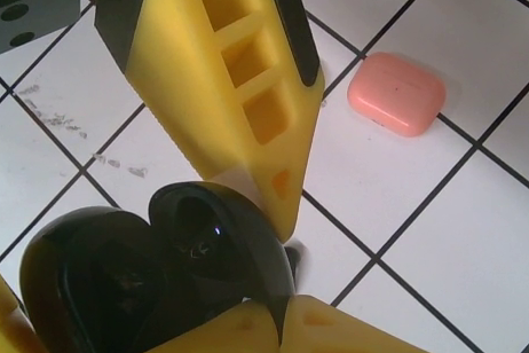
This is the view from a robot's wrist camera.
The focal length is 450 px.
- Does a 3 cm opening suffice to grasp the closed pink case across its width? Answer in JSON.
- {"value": false}
